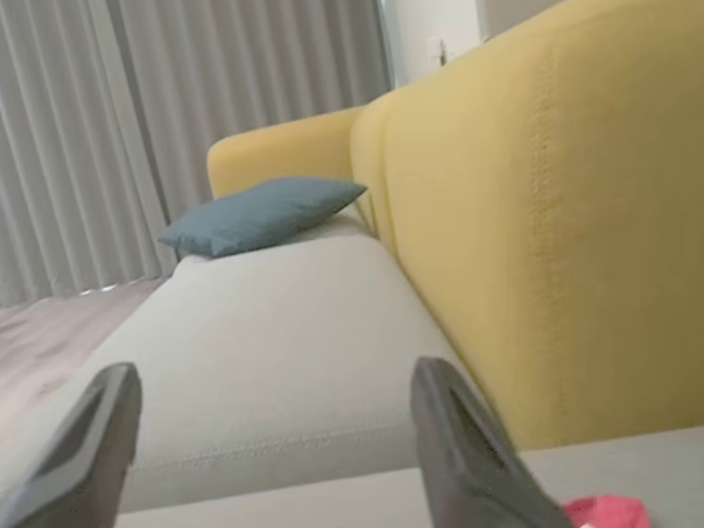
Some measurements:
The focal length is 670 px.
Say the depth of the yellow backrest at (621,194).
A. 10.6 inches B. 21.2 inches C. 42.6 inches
B

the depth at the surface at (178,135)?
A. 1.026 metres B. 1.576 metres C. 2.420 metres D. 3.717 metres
D

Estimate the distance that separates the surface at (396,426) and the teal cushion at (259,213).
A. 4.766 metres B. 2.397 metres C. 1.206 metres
C

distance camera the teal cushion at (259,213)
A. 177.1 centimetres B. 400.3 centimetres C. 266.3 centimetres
A

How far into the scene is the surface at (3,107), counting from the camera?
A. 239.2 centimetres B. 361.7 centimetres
B

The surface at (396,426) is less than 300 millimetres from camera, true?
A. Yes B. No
B

